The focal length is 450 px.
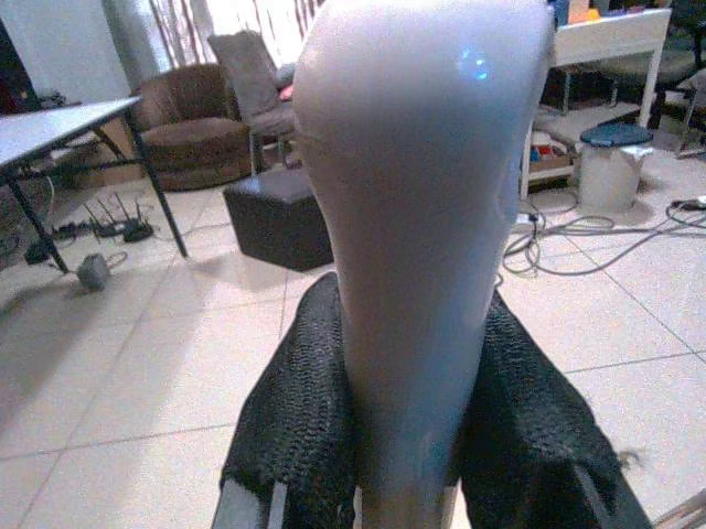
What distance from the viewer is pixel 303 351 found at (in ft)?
0.216

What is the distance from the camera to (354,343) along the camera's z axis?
6.1cm

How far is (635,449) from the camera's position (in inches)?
33.71

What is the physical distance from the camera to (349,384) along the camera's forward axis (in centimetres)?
6.4

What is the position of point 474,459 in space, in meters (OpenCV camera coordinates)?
(0.018, 0.029, 0.066)

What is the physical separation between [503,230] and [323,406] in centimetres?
3.3

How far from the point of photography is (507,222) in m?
0.062

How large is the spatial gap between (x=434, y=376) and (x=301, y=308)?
0.134 feet

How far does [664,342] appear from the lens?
1.058m

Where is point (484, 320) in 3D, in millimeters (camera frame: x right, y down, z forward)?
(17, 7, 59)

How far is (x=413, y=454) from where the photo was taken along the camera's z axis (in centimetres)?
6.4

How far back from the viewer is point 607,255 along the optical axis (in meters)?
1.384

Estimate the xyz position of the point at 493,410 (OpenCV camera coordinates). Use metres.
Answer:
(0.019, 0.020, 0.062)

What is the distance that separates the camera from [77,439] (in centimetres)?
107.0
